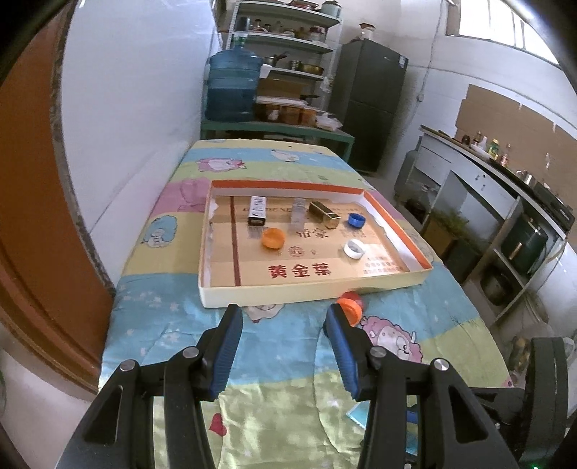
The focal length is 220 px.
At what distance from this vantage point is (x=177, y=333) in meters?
0.179

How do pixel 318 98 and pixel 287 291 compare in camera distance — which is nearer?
pixel 287 291

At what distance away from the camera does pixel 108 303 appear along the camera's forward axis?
174 millimetres

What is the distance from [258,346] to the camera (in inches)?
7.36

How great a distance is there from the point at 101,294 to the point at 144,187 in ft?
0.630

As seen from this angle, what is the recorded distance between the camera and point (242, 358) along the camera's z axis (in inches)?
6.92

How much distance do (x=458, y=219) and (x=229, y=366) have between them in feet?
5.451

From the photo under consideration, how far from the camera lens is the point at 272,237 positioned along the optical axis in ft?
0.927

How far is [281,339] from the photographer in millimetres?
197

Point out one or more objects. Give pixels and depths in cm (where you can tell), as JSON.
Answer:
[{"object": "water jug", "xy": [233, 90]}, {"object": "blue cap", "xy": [356, 220], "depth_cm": 34.7}, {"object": "orange cap", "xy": [272, 238], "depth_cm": 28.2}, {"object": "white cap", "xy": [353, 249], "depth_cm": 30.3}]

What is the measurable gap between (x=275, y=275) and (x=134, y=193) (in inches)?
8.92

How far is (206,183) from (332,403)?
407mm

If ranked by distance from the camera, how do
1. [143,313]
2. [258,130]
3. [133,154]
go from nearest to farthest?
[143,313] < [133,154] < [258,130]

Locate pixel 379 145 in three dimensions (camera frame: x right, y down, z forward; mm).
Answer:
(1041, -1182, 2085)

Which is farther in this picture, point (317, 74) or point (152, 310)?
point (317, 74)

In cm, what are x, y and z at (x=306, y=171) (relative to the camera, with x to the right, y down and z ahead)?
(5.1, -20.1, 52.6)

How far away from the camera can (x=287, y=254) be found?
0.920ft

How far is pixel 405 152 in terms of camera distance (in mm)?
1963
